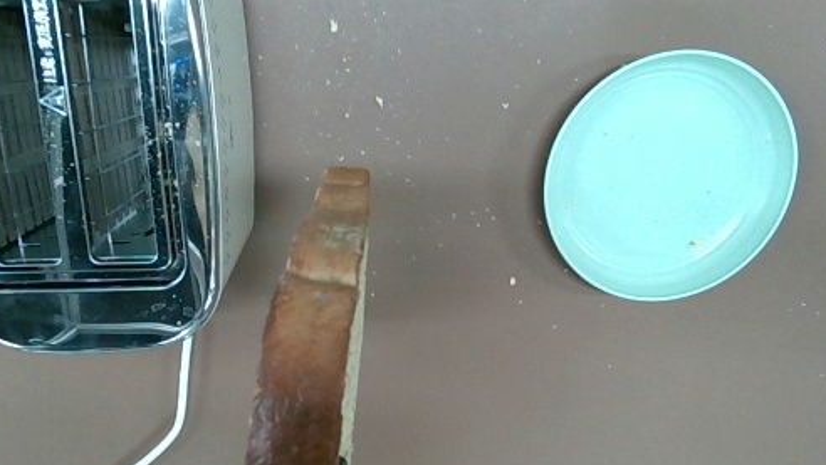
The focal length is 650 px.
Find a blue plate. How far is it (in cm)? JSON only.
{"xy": [674, 163], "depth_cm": 51.9}
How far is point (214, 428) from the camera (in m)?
0.587
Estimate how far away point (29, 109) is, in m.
0.378
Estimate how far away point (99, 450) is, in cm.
59.1
